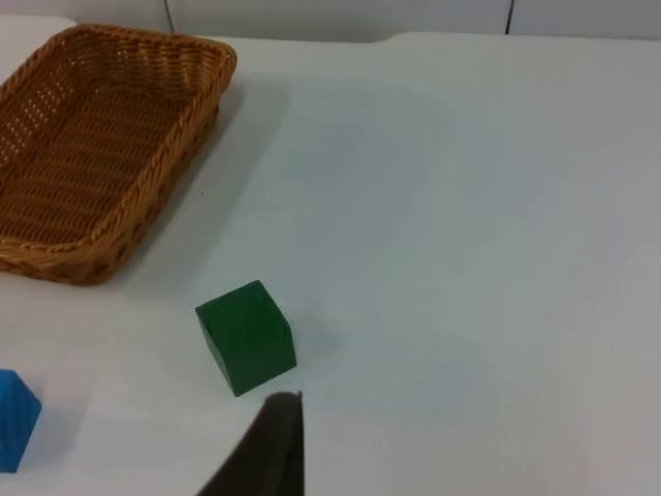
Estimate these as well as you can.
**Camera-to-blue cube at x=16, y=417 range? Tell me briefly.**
Roughly 0.403 m.

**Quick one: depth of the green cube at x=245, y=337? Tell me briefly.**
Roughly 0.407 m.

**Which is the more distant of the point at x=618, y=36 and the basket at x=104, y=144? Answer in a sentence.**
The farther one is the point at x=618, y=36.

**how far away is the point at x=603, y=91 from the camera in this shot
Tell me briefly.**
Looks like 0.634 m.

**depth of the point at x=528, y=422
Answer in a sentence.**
Its depth is about 0.412 m.

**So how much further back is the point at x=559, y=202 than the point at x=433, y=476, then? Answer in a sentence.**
That's about 0.147 m.

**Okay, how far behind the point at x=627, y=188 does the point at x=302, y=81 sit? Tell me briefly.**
Looks like 0.122 m.

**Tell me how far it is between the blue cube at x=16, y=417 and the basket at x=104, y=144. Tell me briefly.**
roughly 0.287 m

